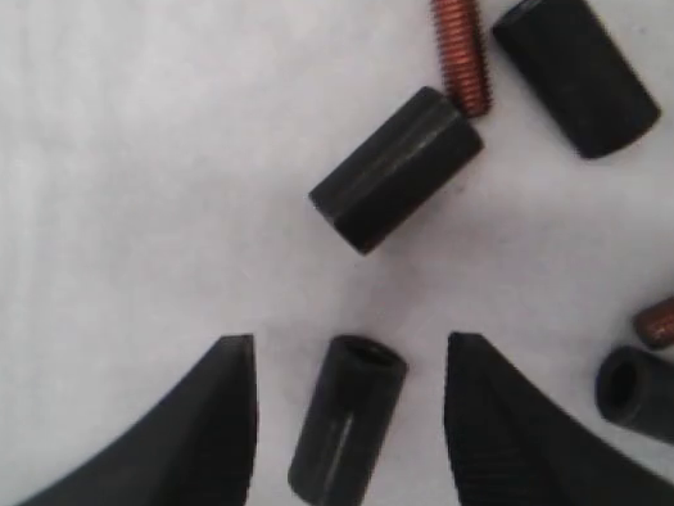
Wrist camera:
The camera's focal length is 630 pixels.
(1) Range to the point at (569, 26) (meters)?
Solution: About 0.115 m
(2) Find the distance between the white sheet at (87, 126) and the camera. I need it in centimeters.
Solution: About 13.0 cm
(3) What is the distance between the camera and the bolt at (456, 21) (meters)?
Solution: About 0.122 m
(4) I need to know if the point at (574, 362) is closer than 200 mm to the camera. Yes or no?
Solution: Yes
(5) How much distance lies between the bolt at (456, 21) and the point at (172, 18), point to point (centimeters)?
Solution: About 5.6 cm
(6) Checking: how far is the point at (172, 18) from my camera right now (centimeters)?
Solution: About 12.5 cm
